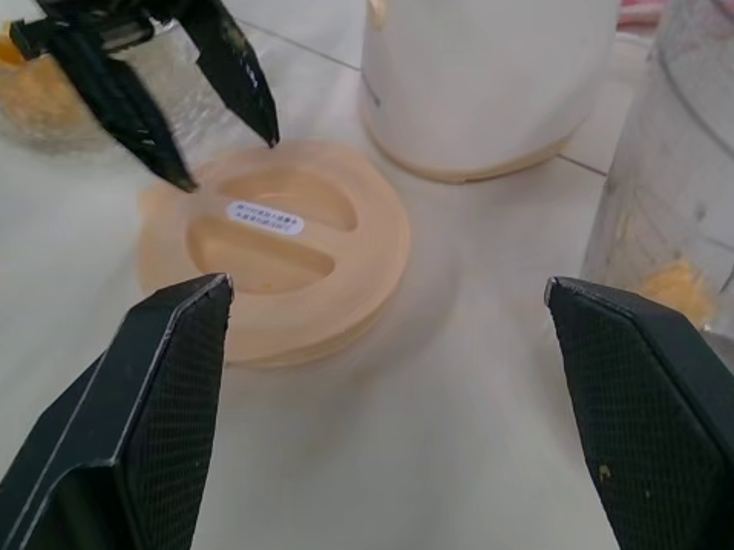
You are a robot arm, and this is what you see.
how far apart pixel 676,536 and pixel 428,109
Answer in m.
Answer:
0.256
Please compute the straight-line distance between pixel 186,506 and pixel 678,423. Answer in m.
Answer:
0.058
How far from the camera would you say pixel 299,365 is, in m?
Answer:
0.262
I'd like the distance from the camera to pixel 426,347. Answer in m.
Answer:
0.270
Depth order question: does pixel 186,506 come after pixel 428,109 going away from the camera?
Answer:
no
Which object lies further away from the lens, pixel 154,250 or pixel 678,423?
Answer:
pixel 154,250
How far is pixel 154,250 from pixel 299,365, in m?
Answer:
0.090
